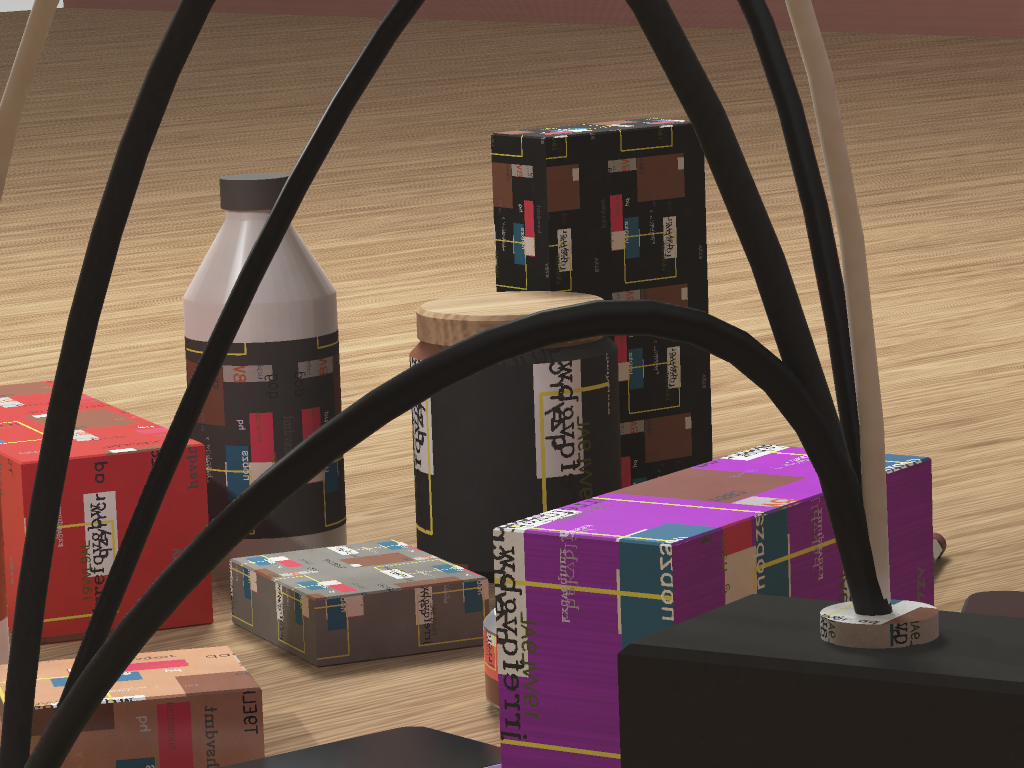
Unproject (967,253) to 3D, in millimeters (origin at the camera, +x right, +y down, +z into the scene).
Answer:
(318, -91, 2655)

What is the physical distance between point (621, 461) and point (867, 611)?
0.895 m

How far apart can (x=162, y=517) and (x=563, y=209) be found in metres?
0.246

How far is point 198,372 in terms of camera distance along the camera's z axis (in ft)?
2.973

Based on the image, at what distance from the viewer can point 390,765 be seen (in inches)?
49.49

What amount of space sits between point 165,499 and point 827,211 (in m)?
0.733

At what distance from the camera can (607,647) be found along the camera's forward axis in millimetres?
1177

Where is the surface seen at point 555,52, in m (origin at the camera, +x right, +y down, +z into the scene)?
(0.057, -0.431, 4.955)

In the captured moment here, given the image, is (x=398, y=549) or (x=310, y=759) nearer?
(x=310, y=759)

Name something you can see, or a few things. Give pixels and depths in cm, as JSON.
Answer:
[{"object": "bottle", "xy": [267, 373], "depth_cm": 161.2}, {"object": "jar", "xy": [510, 428], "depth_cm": 156.9}]

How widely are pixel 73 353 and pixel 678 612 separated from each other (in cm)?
30.0

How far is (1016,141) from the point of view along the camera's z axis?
3481 mm

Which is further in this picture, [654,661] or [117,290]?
[117,290]

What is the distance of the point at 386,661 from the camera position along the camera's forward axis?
144.8 centimetres

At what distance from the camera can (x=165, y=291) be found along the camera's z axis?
2.602 metres

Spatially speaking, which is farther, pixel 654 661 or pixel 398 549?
pixel 398 549

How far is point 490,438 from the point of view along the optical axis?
1.571 metres

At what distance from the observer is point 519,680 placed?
119.8cm
